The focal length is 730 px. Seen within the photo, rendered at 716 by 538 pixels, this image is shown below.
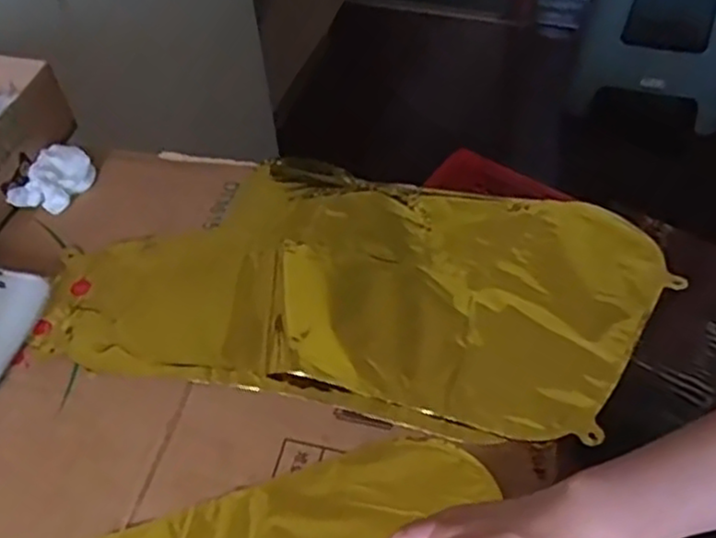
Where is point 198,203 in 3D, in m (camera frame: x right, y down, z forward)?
(-0.132, -0.054, 0.609)

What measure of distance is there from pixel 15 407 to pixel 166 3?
1080 mm

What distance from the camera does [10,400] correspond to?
1.636ft

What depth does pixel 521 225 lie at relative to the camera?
573 millimetres

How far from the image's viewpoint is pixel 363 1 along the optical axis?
2120 millimetres

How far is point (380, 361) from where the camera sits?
1.634 feet

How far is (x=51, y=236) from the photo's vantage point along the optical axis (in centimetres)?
59.6

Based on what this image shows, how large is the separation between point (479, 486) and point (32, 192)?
43.1 cm

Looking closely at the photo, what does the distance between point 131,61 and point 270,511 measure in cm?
123.2

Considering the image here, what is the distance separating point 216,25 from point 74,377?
3.458ft

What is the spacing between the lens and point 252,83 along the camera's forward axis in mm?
1481

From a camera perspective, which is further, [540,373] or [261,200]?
[261,200]

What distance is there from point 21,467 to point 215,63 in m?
1.131

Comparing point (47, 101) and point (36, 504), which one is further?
point (47, 101)

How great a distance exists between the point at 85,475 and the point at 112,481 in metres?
0.020

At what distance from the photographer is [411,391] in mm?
483

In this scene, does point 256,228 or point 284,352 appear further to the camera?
point 256,228

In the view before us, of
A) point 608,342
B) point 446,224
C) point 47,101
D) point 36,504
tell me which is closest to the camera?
point 36,504

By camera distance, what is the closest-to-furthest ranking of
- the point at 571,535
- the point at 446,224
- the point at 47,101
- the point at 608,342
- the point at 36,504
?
1. the point at 571,535
2. the point at 36,504
3. the point at 608,342
4. the point at 446,224
5. the point at 47,101

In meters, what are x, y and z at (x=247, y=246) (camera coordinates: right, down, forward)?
(-0.086, -0.017, 0.569)

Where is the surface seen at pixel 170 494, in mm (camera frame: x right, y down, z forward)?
(-115, 138, 444)

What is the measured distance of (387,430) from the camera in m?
0.466

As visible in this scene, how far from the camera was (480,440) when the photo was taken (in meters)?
0.461
